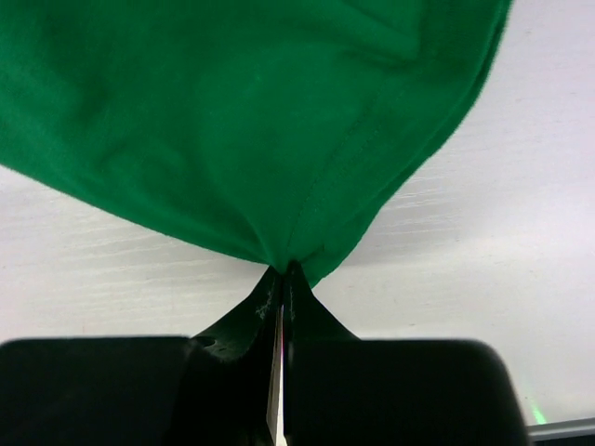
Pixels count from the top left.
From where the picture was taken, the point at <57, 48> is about 10 cm away.
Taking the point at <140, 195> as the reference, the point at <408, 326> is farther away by 5 cm.
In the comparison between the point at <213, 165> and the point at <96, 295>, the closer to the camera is the point at <213, 165>.
